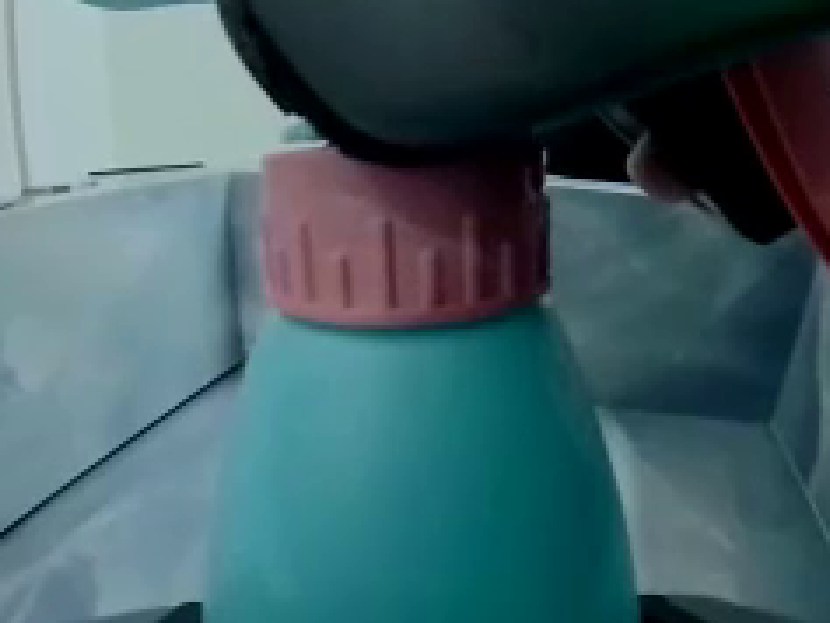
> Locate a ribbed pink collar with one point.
(x=400, y=232)
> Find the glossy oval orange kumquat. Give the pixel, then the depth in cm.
not found
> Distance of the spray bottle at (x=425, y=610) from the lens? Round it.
4 cm
